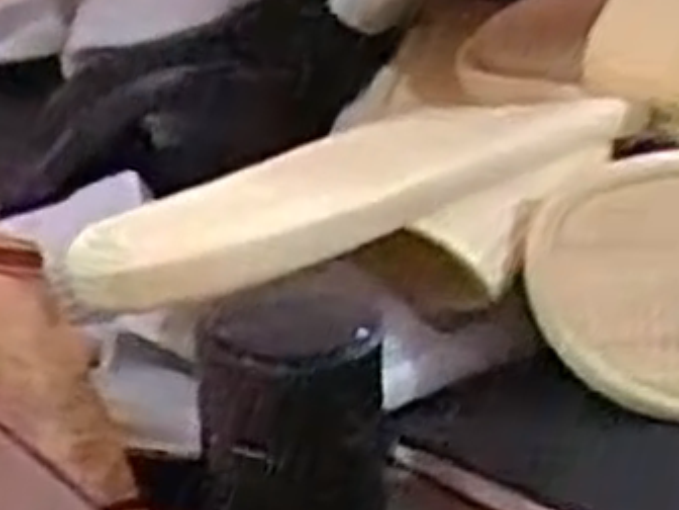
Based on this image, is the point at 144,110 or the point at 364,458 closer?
the point at 364,458

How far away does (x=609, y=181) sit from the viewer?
63.2 centimetres

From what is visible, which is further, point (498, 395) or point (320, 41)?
point (320, 41)

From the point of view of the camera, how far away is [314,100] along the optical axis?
0.84 metres

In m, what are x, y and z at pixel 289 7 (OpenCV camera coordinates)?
(-0.025, -0.122, 0.791)

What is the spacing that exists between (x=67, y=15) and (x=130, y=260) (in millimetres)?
603

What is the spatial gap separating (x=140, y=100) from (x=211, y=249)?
256 mm

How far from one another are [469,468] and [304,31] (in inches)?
11.19

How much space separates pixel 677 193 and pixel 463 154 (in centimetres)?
8.5

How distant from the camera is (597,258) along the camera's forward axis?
0.63 meters

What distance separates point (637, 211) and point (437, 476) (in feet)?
0.43

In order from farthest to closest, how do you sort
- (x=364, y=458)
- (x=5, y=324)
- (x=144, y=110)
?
(x=144, y=110) → (x=364, y=458) → (x=5, y=324)

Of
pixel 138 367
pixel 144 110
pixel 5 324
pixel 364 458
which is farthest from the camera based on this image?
pixel 144 110

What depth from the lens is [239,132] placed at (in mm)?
842

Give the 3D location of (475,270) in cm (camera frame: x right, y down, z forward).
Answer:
(5.3, 0.6, 62.2)

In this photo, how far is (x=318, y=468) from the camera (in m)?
0.61

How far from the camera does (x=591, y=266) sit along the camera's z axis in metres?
0.63

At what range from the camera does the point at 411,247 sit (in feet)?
2.00

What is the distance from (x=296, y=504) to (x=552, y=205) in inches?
6.08

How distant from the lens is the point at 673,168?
0.64 m

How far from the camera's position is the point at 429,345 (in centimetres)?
62.2

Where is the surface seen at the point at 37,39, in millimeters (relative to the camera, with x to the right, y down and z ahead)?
(-216, -154, 1129)

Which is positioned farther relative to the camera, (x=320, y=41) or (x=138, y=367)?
(x=320, y=41)
